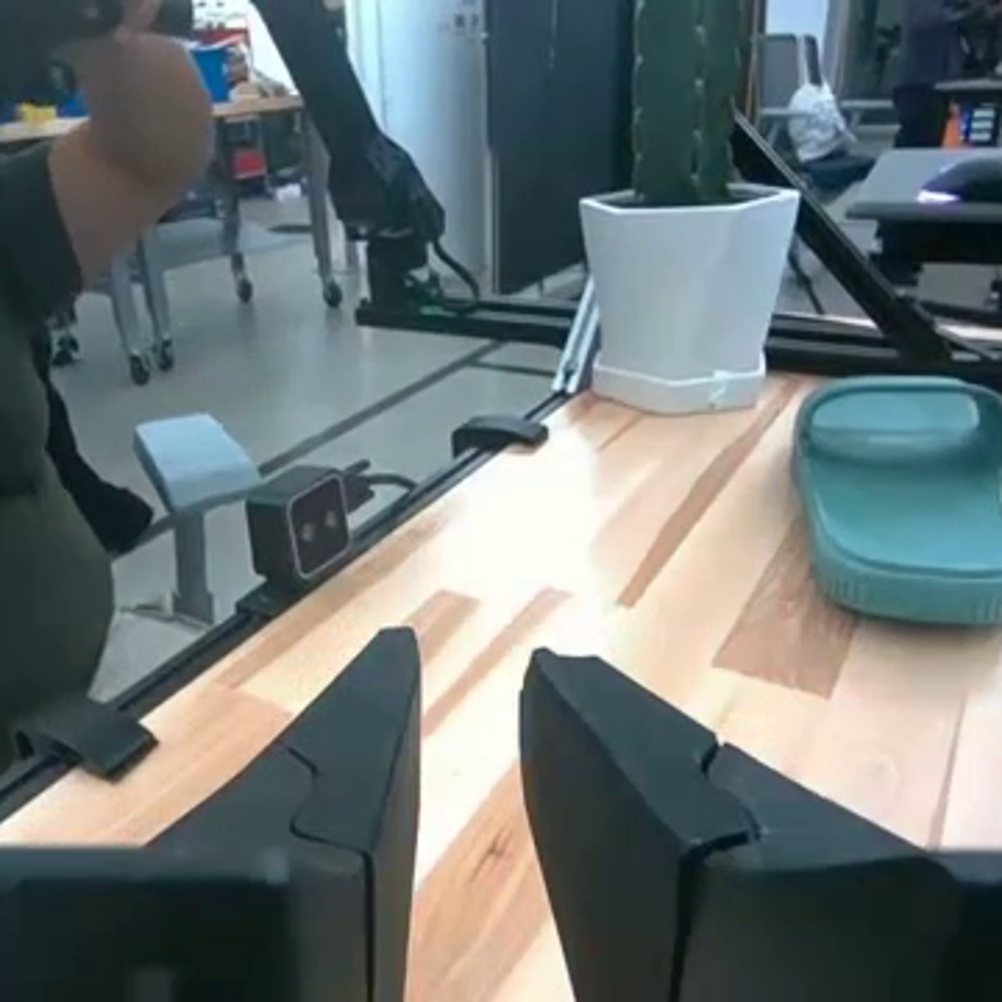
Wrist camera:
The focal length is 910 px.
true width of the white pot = 117 millimeters
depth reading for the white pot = 585 millimeters
